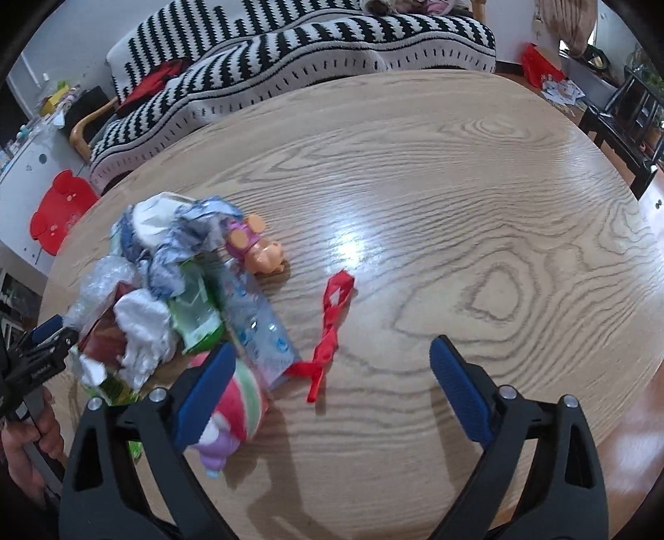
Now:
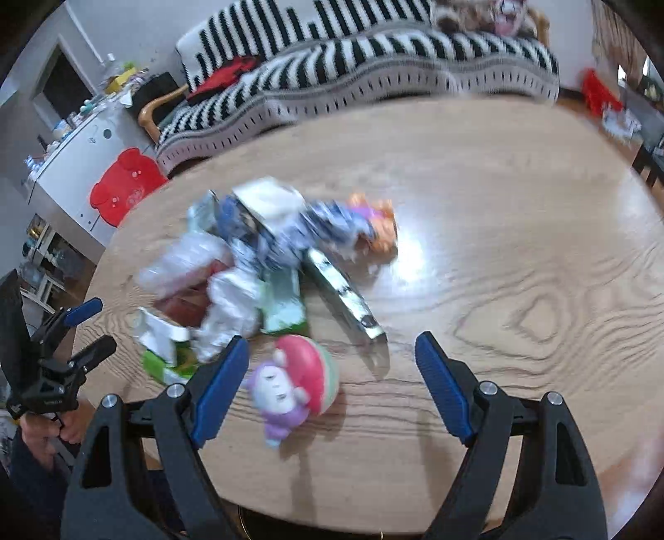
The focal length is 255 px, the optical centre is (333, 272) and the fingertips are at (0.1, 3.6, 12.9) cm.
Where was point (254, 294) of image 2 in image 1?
[163, 313]
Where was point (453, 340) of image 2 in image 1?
[393, 334]
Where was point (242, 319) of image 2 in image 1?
[156, 341]
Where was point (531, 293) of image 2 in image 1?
[483, 265]
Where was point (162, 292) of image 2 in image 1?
[85, 328]
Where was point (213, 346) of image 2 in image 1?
[140, 374]
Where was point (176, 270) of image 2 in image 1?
[94, 300]
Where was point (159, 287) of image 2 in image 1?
[82, 323]
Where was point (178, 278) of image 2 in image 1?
[96, 309]
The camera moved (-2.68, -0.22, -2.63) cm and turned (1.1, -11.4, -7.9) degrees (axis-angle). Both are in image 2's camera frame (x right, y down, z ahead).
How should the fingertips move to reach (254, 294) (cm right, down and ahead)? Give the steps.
Match in image 1: (163, 313)
Lens distortion: too large to triangulate
Depth by eye ≈ 19.5 cm
Right of the camera ≈ -6.2 cm
Down from the camera ≈ 1.8 cm
Offset = (right, down, depth) - fingertips = (-6.2, 1.8, 19.5) - (0.1, 3.6, 12.9) = (-6.3, -1.8, 6.6) cm
Between the fingers? no
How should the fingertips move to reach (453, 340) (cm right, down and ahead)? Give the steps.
Match in image 1: (393, 334)
Lens distortion: too large to triangulate
Depth by eye ≈ 16.4 cm
Right of the camera ≈ 8.7 cm
Down from the camera ≈ 4.9 cm
Offset = (right, down, depth) - fingertips = (8.7, 4.9, 16.4) - (0.1, 3.6, 12.9) = (8.6, 1.3, 3.5) cm
Between the fingers? no
